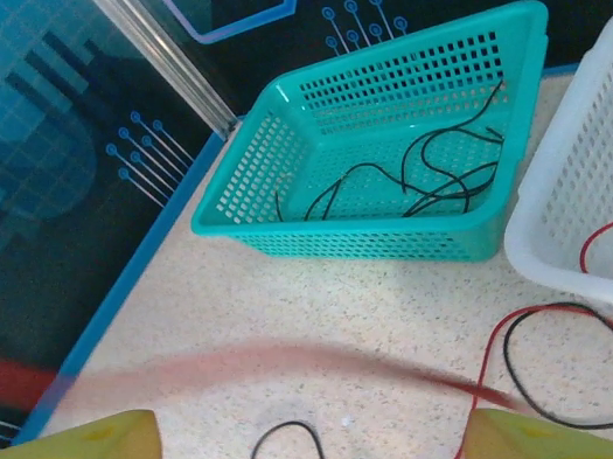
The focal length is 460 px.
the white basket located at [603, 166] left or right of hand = Right
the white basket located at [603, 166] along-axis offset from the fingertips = 11.0 in
